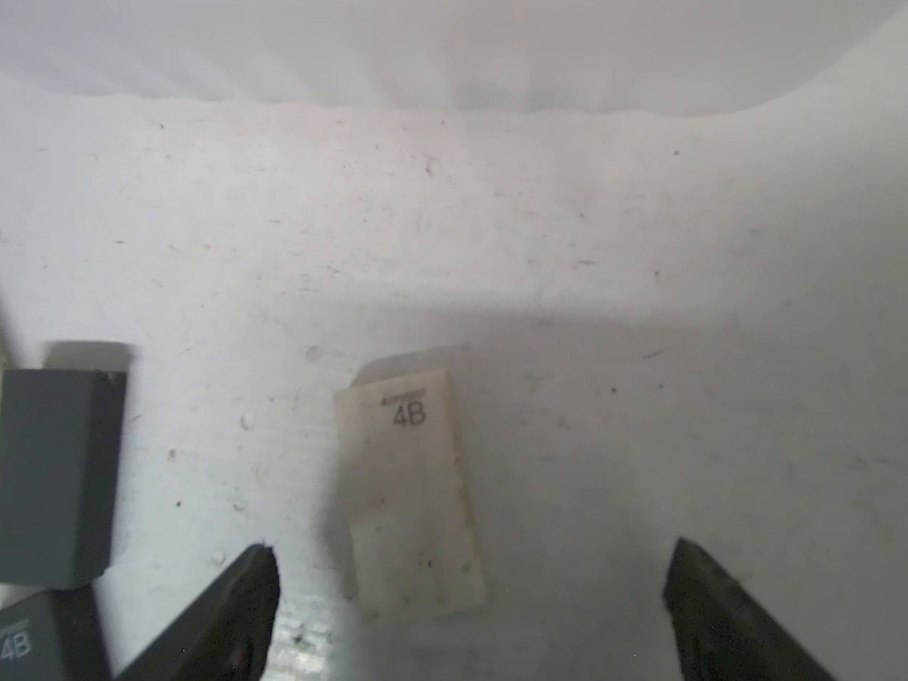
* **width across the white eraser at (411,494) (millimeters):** 25
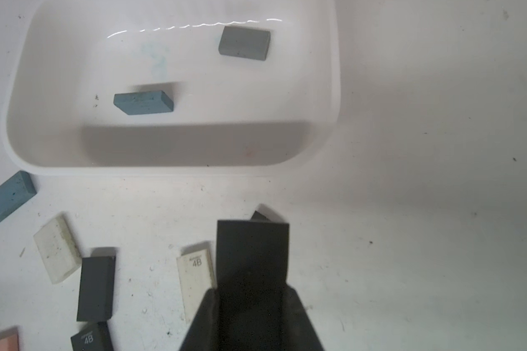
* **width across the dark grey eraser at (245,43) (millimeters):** 28
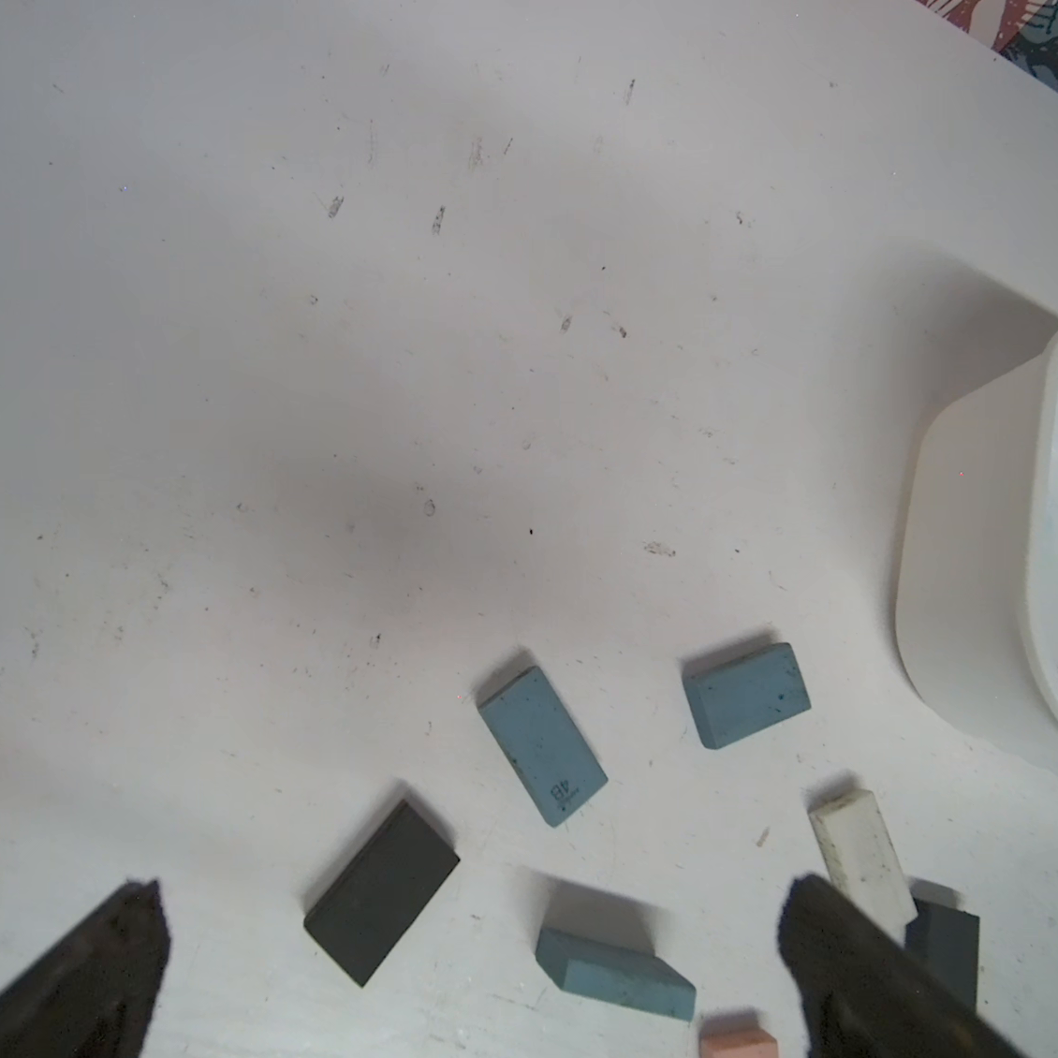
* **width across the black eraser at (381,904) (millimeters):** 27
